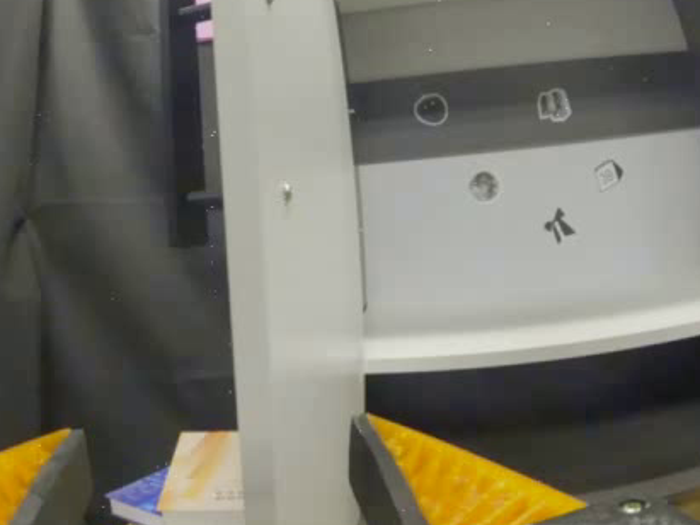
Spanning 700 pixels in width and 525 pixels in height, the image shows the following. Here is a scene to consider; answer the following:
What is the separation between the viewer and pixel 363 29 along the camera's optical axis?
0.706m

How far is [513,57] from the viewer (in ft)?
2.201

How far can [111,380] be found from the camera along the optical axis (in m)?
1.126

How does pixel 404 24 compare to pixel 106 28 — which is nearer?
pixel 404 24

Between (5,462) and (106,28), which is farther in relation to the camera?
(106,28)

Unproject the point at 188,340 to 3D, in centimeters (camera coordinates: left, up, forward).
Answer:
(33.1, -19.3, 110.9)

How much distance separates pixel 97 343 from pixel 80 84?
0.678 metres

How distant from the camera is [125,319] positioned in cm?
110.7

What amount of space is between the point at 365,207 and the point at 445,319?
0.670 feet

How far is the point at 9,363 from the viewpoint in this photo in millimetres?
1029

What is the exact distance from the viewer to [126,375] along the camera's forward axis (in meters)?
1.121

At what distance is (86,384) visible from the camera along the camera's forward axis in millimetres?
1129

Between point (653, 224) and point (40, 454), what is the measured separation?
2.373ft

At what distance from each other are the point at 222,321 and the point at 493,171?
66.4 centimetres

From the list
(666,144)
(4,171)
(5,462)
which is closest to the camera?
(5,462)

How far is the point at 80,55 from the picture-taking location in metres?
1.047

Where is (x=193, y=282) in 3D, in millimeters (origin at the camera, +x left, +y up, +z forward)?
(320, -51, 1095)

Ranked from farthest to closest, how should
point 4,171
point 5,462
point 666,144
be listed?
point 4,171 → point 666,144 → point 5,462

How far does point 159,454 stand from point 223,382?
0.272 metres

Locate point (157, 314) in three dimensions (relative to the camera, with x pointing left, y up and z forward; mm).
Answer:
(400, -135, 1104)

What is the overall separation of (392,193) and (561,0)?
1.285ft

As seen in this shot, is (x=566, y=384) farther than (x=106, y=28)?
No

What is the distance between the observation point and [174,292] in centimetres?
109.8
